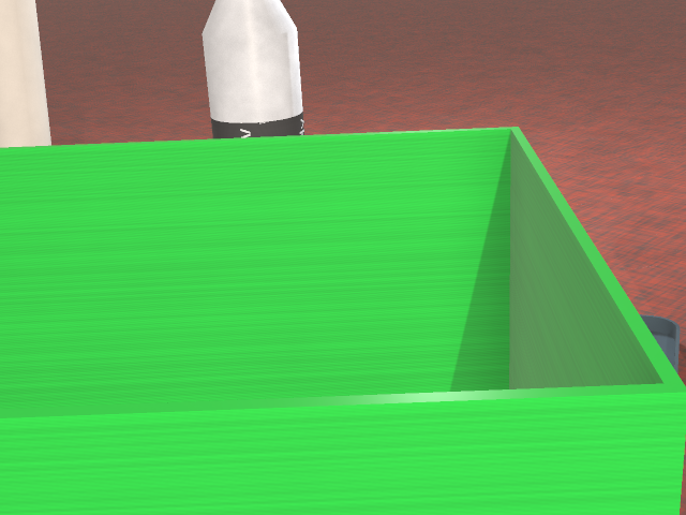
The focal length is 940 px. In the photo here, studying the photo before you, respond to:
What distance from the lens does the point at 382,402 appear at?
0.229 metres

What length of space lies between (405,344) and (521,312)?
0.086 meters

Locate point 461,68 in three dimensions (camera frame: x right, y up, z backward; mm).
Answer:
(262, 419, -2073)

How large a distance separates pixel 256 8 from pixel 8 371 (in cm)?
42.3

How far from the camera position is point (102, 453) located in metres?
0.236

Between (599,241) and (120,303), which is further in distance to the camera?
(599,241)

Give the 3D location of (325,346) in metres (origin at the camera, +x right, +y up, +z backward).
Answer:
(-0.010, -0.052, -0.550)

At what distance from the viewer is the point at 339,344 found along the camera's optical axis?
1.803 ft

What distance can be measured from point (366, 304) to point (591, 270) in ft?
0.791

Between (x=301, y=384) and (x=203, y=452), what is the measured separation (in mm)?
326

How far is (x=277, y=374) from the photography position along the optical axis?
1.830ft

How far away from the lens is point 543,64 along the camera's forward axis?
2.061 metres

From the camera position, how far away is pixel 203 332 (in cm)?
55.0

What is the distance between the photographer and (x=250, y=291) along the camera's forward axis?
54.0cm

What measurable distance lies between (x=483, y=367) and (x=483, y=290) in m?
0.049

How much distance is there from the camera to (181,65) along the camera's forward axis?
230.3cm

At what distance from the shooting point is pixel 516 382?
1.712 feet

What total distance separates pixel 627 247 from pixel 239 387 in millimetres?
532

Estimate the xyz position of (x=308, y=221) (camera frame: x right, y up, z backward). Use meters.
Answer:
(-0.019, 0.020, -0.524)
